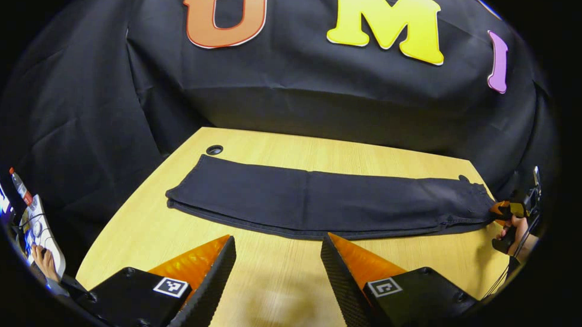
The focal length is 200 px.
The 3D distance between point x=368, y=194 and point x=427, y=213 comes to 162 mm.
The 3D distance between point x=405, y=52 and point x=306, y=58 comes to 292 mm.
The 3D distance between point x=274, y=290 and point x=346, y=72 comes to 591 mm.
The depth of point x=305, y=109 is 569 mm.
The depth of point x=274, y=290 is 242 mm.
